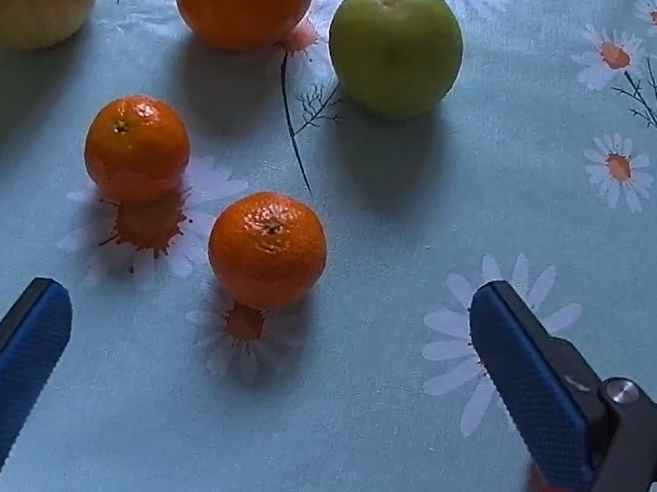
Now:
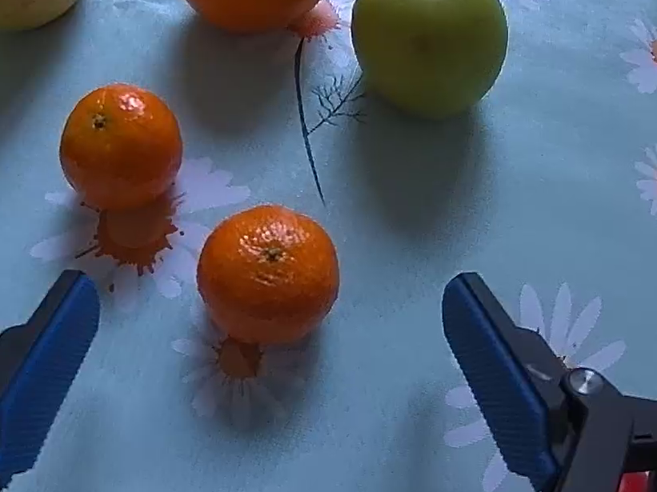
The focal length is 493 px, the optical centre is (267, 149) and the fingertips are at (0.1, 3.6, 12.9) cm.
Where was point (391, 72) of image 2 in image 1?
[364, 80]
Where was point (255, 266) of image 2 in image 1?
[258, 238]
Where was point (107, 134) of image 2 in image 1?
[128, 137]
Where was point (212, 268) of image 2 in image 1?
[222, 243]
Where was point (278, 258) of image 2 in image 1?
[276, 230]
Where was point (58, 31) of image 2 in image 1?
[69, 50]
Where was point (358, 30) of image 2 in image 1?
[334, 45]
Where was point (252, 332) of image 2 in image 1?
[257, 296]
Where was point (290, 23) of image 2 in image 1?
[276, 40]
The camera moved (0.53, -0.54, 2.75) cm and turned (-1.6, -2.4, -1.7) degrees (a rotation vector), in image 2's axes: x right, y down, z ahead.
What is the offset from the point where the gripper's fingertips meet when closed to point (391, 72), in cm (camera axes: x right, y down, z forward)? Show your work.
Same point in image 1: (364, 80)
Lens distortion: small
Without the rotation = (364, 80) rotated by (1.6, 2.4, 1.7) degrees = (388, 68)
Disparity in y = 68 − 72 = -4 px, too small to triangulate
Depth ≈ 14.3 cm
Right of the camera = (x − centre x) × depth ÷ focal length = (391 − 267) × 14.3 ÷ 493 = 3.6 cm
Down from the camera = (y − centre y) × depth ÷ focal length = (72 − 149) × 14.3 ÷ 493 = -2.2 cm
Offset = (right, down, depth) − fingertips = (3.6, -2.2, 14.3) − (0.1, 3.6, 12.9) = (3.5, -5.8, 1.4) cm
Between the fingers? no
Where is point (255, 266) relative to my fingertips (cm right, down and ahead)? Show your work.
Same point in image 1: (258, 238)
Lens distortion: small
Without the rotation = (258, 238) rotated by (1.6, 2.4, 1.7) degrees = (276, 224)
Disparity in y = 224 − 266 = -42 px
Pixels from centre = 224 − 149 = 75 px
Depth = (focal length × move down − pixels from centre × move ahead) ÷ disparity = (493 × (-0.54) − 75 × 2.75) ÷ (-42) = (-266.22 − 206.25) ÷ (-42) = -472.47 ÷ (-42) = 11.2 cm
Right of the camera = (x − centre x) × depth ÷ focal length = (255 − 267) × 11.2 ÷ 493 = -0.3 cm
Down from the camera = (y − centre y) × depth ÷ focal length = (266 − 149) × 11.2 ÷ 493 = 2.7 cm
Offset = (right, down, depth) − fingertips = (-0.3, 2.7, 11.2) − (0.1, 3.6, 12.9) = (-0.4, -0.9, -1.7) cm
Between the fingers? maybe
